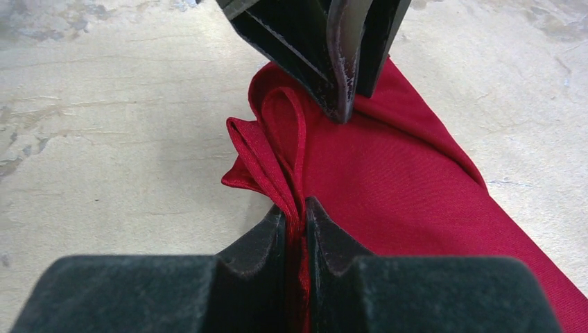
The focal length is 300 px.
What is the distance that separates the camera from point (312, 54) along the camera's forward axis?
0.131 m

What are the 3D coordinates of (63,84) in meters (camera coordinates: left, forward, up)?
(0.157, 0.198, 0.058)

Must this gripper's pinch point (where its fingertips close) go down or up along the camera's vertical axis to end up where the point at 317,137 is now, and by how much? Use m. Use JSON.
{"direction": "up", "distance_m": 0.034}

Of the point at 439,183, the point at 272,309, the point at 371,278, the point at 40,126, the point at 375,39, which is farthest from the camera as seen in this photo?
the point at 40,126

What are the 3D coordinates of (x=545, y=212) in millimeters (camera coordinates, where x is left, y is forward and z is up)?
(-132, 160, -22)

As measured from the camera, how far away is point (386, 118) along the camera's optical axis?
0.566 feet

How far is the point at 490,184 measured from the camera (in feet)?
0.551

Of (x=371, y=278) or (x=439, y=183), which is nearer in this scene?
(x=371, y=278)

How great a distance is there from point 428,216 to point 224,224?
0.102m

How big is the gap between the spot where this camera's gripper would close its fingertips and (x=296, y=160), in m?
0.021

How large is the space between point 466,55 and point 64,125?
0.278m

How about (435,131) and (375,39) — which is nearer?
(375,39)

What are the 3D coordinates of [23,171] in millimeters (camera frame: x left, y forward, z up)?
(152, 164, 0)

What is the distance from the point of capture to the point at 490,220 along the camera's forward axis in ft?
0.493

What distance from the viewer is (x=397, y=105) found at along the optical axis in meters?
0.179

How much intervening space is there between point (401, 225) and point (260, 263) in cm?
9.8

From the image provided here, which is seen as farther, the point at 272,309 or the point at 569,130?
the point at 569,130

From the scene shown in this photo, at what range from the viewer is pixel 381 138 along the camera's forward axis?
17.0cm

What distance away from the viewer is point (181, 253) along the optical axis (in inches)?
5.79

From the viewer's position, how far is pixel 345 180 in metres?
0.158

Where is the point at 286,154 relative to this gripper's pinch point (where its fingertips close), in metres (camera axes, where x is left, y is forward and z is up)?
(0.005, 0.003, 0.024)

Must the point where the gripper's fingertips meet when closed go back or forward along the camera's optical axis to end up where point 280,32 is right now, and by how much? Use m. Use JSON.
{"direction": "back", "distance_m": 0.025}

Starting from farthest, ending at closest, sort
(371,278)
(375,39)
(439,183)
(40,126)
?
(40,126) → (439,183) → (375,39) → (371,278)

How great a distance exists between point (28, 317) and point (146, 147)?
0.520 ft

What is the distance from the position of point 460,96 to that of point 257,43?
0.470 feet

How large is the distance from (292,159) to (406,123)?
0.070 metres

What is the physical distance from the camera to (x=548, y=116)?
19.5cm
